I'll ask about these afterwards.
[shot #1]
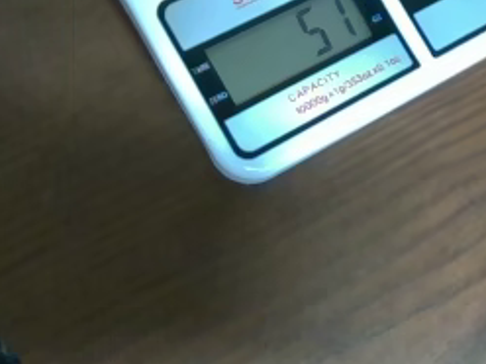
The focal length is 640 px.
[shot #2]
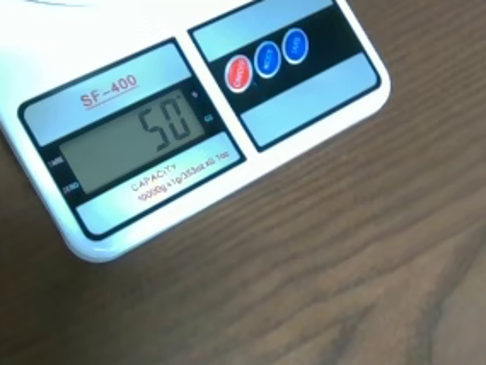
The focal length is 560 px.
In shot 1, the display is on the right.
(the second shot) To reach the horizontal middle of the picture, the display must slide right.
